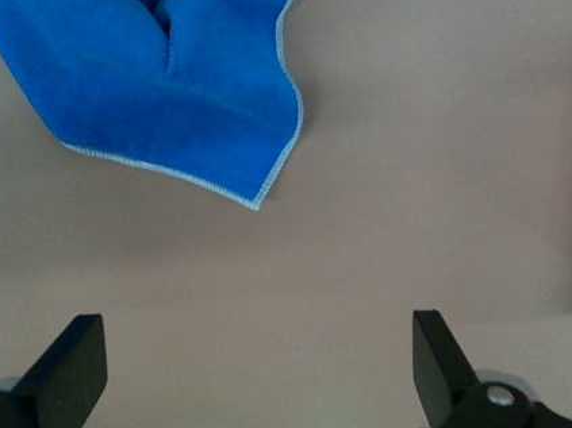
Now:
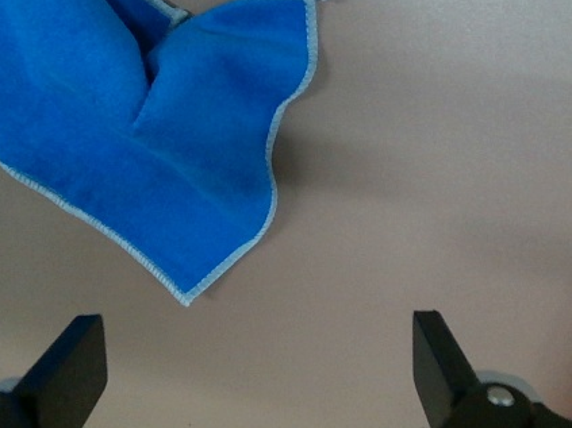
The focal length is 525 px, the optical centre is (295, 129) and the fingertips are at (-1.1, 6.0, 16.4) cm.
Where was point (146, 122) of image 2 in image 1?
[177, 65]
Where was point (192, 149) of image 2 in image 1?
[220, 75]
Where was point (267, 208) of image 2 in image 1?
[295, 107]
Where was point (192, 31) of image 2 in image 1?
out of view
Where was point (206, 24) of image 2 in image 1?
out of view
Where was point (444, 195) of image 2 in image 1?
[440, 48]
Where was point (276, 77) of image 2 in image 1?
out of view
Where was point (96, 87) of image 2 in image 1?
[127, 50]
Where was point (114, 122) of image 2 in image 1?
[151, 73]
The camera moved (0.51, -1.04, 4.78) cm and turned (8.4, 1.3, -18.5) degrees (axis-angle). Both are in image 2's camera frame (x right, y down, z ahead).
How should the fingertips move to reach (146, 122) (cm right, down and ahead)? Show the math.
In image 1: (177, 65)
Lens distortion: small
Corrected for the turn = (177, 65) rotated by (-8.4, -1.3, 18.5) degrees = (180, 105)
Shift in x = 180 - 146 = 34 px
Pixels from centre = 180 - 295 = -115 px
Depth = (focal length * move right - pixels from centre * move ahead) / shift = (525 * 0.51 - (-115) * 4.78) / 34 = (267.75 - (-549.7)) / 34 = 817.45 / 34 = 24.0 cm
Right of the camera = (x - centre x) * depth / focal length = (146 - 295) * 24.0 / 525 = -6.8 cm
Down from the camera = (y - centre y) * depth / focal length = (122 - 129) * 24.0 / 525 = -0.3 cm
Offset = (right, down, depth) - fingertips = (-6.8, -0.3, 24.0) - (-1.1, 6.0, 16.4) = (-5.7, -6.3, 7.6) cm
Between the fingers? no
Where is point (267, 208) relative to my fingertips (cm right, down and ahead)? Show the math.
In image 1: (295, 107)
Lens distortion: small
Corrected for the turn = (295, 107) rotated by (-8.4, -1.3, 18.5) degrees = (278, 182)
Shift in y = 182 - 208 = -26 px
Pixels from centre = 182 - 129 = 53 px
Depth = (focal length * move down - pixels from centre * move ahead) / shift = (525 * (-1.04) - 53 * 4.78) / (-26) = (-546 - 253.34) / (-26) = -799.34 / (-26) = 30.7 cm
Right of the camera = (x - centre x) * depth / focal length = (267 - 295) * 30.7 / 525 = -1.6 cm
Down from the camera = (y - centre y) * depth / focal length = (208 - 129) * 30.7 / 525 = 4.6 cm
Offset = (right, down, depth) - fingertips = (-1.6, 4.6, 30.7) - (-1.1, 6.0, 16.4) = (-0.5, -1.4, 14.3) cm
Between the fingers? no
